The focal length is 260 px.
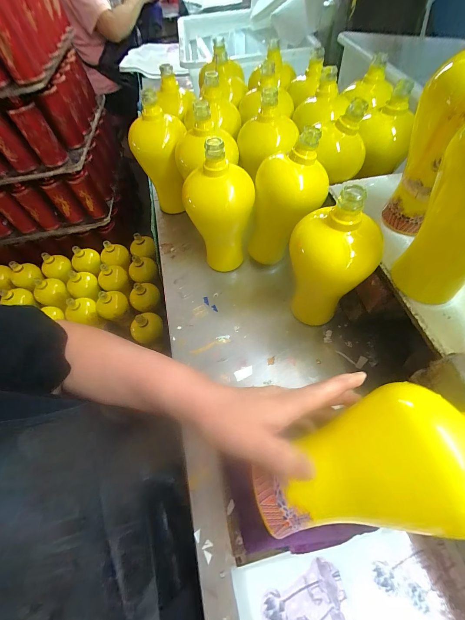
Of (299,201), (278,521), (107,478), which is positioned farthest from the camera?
(299,201)

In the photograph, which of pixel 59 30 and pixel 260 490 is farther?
pixel 59 30

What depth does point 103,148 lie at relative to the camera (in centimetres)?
114.7

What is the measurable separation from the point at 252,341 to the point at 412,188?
28.7 cm

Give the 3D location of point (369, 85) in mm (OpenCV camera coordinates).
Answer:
(252, -414, 480)

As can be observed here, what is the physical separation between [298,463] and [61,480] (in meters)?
0.18

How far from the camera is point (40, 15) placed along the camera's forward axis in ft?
2.35

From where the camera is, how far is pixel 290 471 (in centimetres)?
19.1

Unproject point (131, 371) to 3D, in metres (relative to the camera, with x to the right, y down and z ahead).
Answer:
(-0.110, 0.068, 0.284)

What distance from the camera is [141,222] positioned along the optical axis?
143.0cm

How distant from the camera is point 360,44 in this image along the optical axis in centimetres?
60.6

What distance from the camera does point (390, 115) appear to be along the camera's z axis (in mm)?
418

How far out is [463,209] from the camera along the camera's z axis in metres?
0.22

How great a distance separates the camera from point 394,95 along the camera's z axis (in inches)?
15.55

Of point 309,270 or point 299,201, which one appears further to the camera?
point 299,201

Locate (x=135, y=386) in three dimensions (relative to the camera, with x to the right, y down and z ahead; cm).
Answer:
(-10.4, 8.2, 27.9)

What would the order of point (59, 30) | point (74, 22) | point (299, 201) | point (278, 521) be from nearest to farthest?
1. point (278, 521)
2. point (299, 201)
3. point (59, 30)
4. point (74, 22)

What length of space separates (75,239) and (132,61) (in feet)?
2.29

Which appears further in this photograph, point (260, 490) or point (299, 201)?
point (299, 201)

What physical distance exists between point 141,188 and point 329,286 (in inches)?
54.62

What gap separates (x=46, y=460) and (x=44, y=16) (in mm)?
1133

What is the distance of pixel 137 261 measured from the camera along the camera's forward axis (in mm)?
995

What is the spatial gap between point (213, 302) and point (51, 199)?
903 mm
